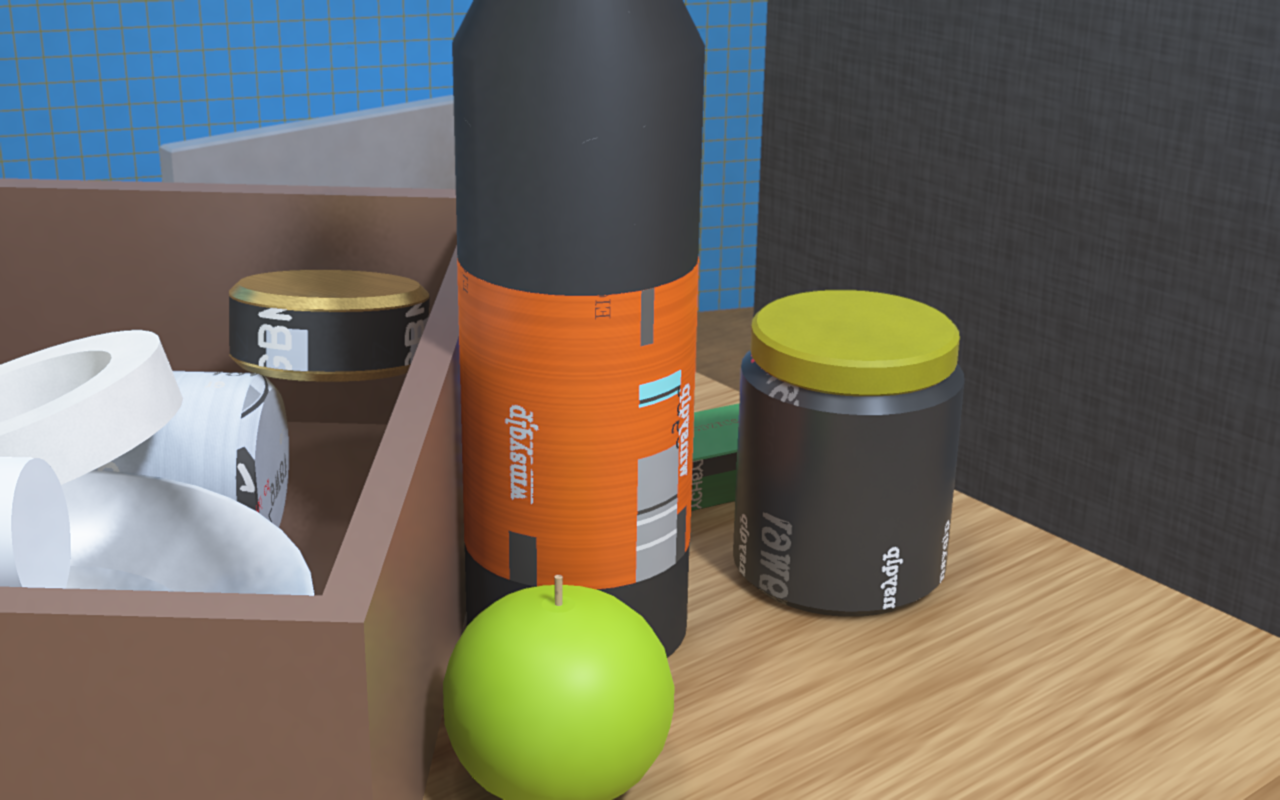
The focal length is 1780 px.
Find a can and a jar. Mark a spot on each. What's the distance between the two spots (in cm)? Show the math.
Can: at (326, 324), depth ≈ 72.8 cm
Jar: at (847, 451), depth ≈ 68.5 cm
Difference across the image ≈ 21.4 cm
Depth difference = 72.8 - 68.5 = 4.3 cm
Straight-line distance = √(difference across the image² + depth difference²) = √(21.4² + 4.3²) = 21.8 cm
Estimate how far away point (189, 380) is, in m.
0.732
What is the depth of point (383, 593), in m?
0.509
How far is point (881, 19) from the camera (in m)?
1.232
